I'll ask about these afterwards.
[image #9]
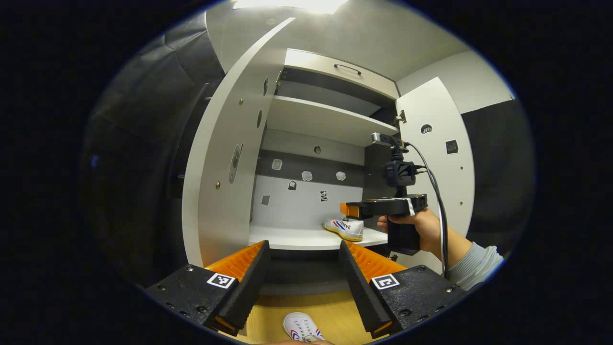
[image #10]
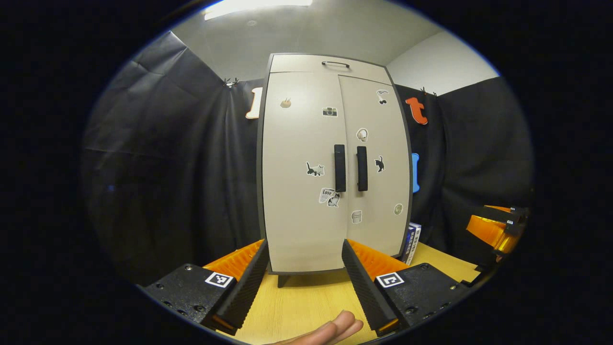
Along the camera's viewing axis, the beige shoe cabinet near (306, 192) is 40.8 centimetres out.
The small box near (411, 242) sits 45.6 centimetres from the camera.
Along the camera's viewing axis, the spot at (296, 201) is 40.6 centimetres out.
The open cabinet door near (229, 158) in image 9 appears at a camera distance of 14.6 centimetres.
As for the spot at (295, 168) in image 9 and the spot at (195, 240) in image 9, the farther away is the spot at (295, 168) in image 9.
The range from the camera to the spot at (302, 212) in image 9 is 67.2 centimetres.
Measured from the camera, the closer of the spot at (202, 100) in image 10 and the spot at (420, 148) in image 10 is the spot at (202, 100) in image 10.
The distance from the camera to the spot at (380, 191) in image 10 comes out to 43.4 centimetres.
